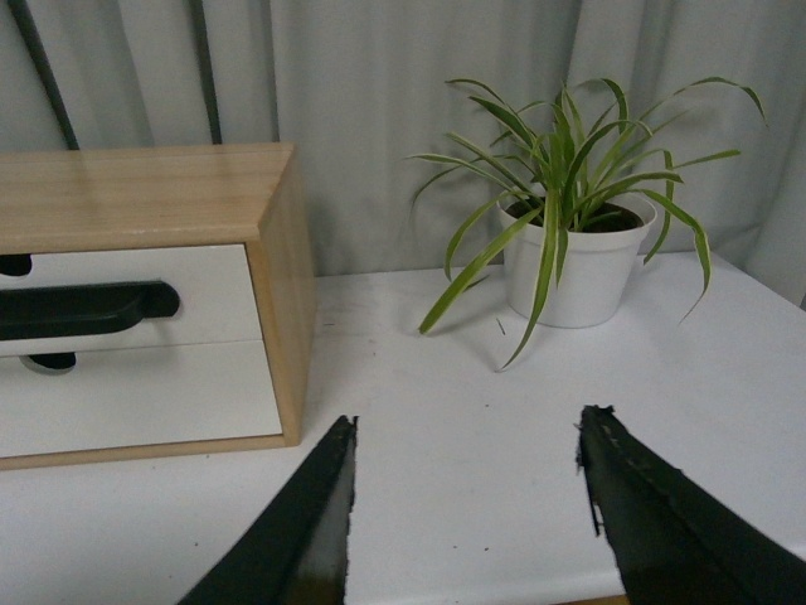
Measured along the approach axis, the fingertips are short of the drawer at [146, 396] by 23.8 cm.
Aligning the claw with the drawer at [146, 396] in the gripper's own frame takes 21.7 cm to the left and 19.5 cm down.
